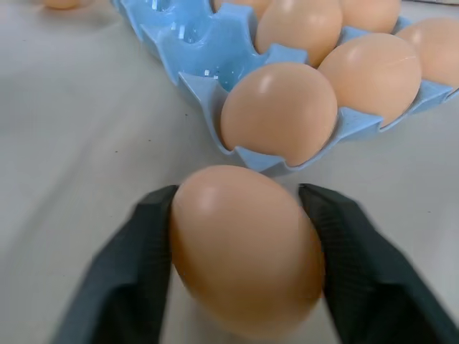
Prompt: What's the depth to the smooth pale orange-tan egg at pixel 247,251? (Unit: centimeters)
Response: 7.0

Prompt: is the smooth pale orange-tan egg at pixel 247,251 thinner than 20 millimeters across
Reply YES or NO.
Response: NO.

